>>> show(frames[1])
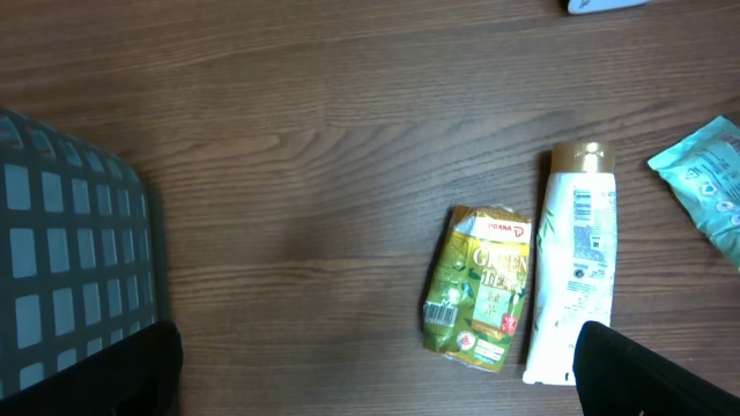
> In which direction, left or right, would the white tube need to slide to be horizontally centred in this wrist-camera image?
Left
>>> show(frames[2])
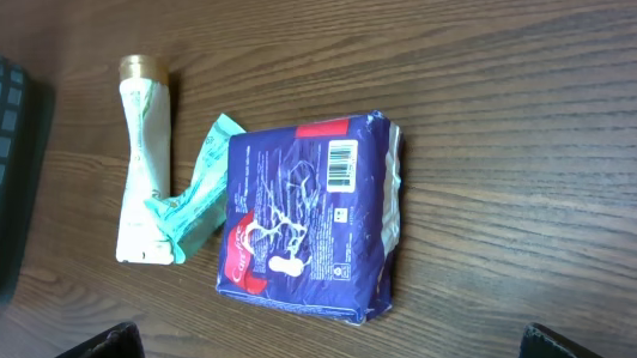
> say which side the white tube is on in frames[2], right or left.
Left
